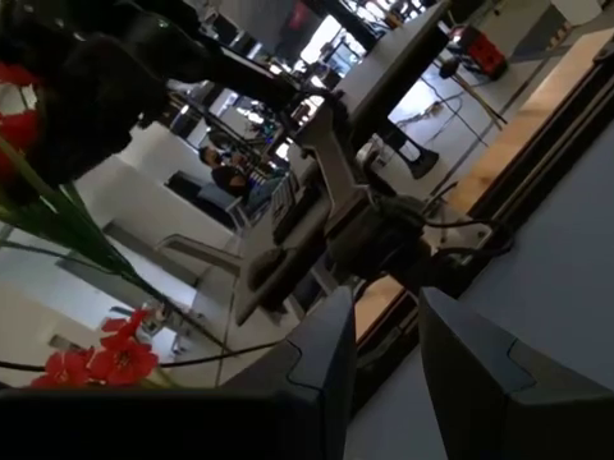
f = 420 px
Give the depth of point (508, 358) relative to the camera.
[a] 6.4 centimetres
[b] 12.1 centimetres
Answer: a
Find the depth of point (348, 261).
[a] 59.6 centimetres
[b] 42.3 centimetres
Answer: b
Seen from the camera, which is farther off, point (285, 253) or point (342, 214)?
[a] point (285, 253)
[b] point (342, 214)
Answer: a
What's the distance to point (417, 116) from the camera position?
[a] 208.2 centimetres
[b] 344.4 centimetres
Answer: b
How far into the scene is point (566, 263), counting from the camera?
[a] 58.6 centimetres
[b] 34.4 centimetres
Answer: b
What depth would a depth sensor at the camera report for point (7, 313)?
[a] 269.3 centimetres
[b] 461.8 centimetres
Answer: b
